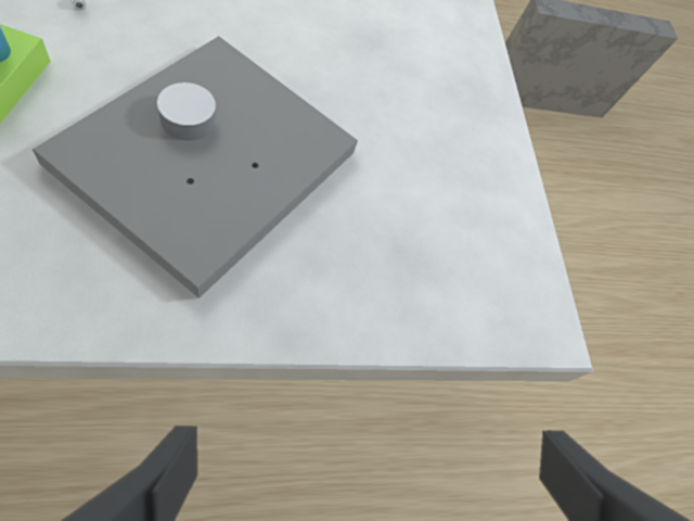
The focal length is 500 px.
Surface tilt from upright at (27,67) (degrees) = 0 degrees
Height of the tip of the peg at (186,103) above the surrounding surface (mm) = 14 mm
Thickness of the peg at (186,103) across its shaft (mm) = 34 mm
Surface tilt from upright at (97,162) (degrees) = 90 degrees
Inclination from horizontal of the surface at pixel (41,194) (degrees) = 0 degrees
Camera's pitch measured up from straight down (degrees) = 30 degrees
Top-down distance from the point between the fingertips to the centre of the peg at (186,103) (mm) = 228 mm
